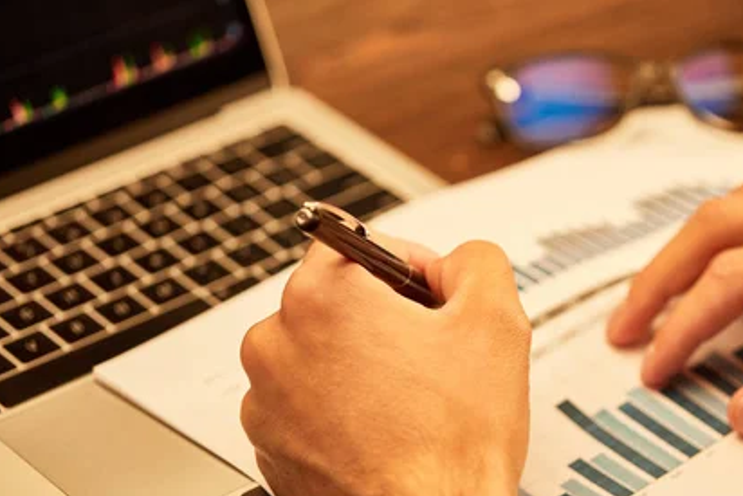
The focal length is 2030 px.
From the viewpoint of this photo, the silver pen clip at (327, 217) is 0.60 meters away.
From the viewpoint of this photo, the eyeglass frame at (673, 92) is 0.84 meters away.
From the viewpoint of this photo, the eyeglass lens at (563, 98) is 0.85 meters away.
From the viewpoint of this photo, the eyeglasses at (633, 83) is 0.85 meters away.
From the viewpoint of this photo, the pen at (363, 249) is 0.62 meters away.
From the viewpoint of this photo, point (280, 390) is 0.61 meters away.
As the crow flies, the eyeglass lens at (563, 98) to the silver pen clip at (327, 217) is 0.26 meters.
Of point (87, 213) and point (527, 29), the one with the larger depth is point (527, 29).
